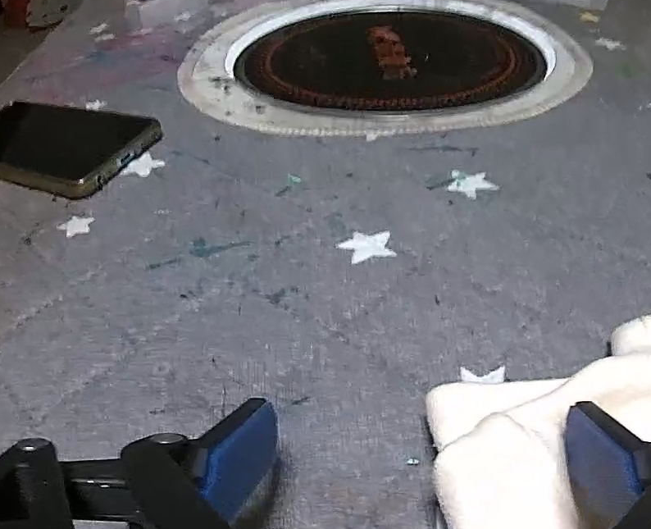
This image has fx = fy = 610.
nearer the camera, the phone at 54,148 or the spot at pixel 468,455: spot at pixel 468,455
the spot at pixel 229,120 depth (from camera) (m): 0.369
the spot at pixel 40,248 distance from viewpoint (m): 0.286
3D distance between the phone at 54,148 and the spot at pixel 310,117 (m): 0.162
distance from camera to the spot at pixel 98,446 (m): 0.194
